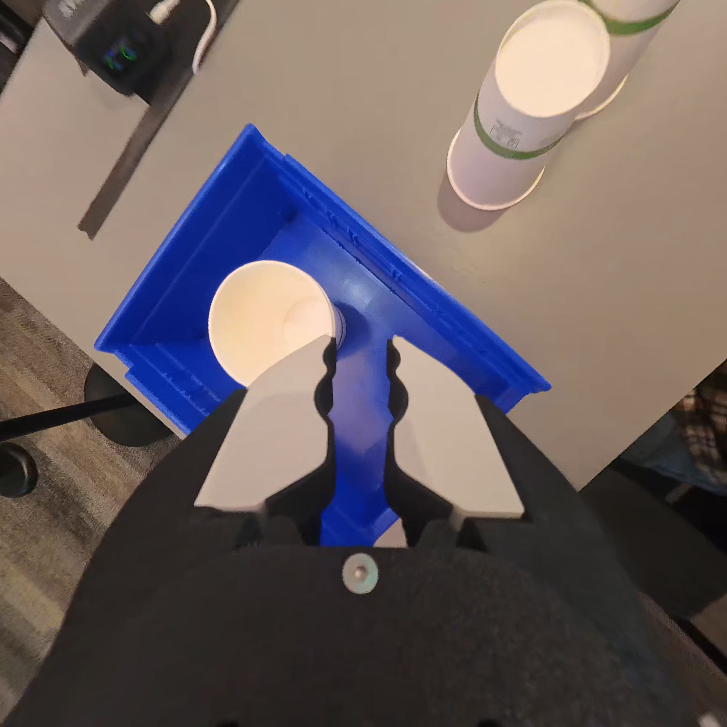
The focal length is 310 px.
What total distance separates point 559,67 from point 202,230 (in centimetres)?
26.4

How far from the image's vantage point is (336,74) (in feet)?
0.979

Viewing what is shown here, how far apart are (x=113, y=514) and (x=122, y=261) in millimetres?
1431

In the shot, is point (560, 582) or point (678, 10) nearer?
point (560, 582)

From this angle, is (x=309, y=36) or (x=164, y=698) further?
(x=309, y=36)

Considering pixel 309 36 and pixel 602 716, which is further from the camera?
pixel 309 36

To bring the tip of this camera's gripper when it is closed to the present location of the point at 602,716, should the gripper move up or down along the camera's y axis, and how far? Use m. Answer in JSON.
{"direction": "down", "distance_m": 0.053}

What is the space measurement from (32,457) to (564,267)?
196.3 centimetres

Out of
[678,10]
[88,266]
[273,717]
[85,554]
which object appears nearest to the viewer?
[273,717]

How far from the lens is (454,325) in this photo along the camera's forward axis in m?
0.242

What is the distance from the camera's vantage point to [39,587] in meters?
1.376

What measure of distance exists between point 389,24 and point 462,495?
1.357 feet

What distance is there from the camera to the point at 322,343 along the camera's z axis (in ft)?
0.386

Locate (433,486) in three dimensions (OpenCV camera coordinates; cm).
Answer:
(1.5, 2.7, 6.7)

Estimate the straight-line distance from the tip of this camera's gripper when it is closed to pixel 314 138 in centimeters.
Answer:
27.6

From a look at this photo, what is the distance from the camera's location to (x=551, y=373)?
11.87 inches

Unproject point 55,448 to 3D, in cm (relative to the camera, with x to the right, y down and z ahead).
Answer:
(-129.8, 35.9, 128.3)

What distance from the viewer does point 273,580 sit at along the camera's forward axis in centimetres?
4.8

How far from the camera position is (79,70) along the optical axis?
0.329 metres

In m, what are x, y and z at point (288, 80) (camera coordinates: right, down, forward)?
(-0.075, -0.282, 0.304)

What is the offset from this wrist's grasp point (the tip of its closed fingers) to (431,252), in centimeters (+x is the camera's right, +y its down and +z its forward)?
(6.9, -10.1, 16.1)

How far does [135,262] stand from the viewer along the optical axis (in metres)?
0.345

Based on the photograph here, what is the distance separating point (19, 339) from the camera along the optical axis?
48.82 inches

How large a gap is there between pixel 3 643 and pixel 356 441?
7.793ft

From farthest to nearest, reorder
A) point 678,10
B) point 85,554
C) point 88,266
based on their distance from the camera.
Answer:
point 85,554, point 88,266, point 678,10

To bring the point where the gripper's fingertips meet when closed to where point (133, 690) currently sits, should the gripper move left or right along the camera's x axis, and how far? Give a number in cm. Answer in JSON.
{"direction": "left", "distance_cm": 2.8}

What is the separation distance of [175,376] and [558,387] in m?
0.365
